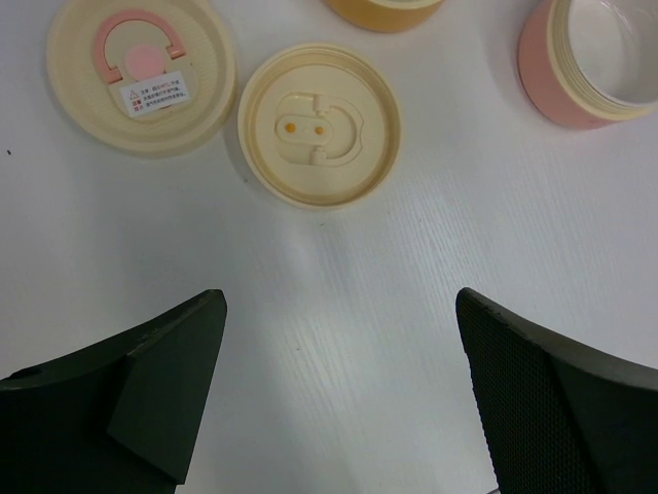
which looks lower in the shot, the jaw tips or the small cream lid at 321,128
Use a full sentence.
In the shot, the jaw tips appear lower than the small cream lid at 321,128.
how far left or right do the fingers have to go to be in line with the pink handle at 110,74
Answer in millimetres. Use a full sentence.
Taken left-right from the claw, the pink handle at 110,74 is located 145 mm to the left.
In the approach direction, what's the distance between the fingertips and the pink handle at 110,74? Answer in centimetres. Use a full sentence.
To be level with the pink handle at 110,74, the gripper must still advance 16.5 cm.
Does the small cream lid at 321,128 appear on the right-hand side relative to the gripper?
Nope
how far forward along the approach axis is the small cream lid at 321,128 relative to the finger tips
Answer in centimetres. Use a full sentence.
Along the tool axis, the small cream lid at 321,128 sits beyond the tool tip by 17.0 cm.
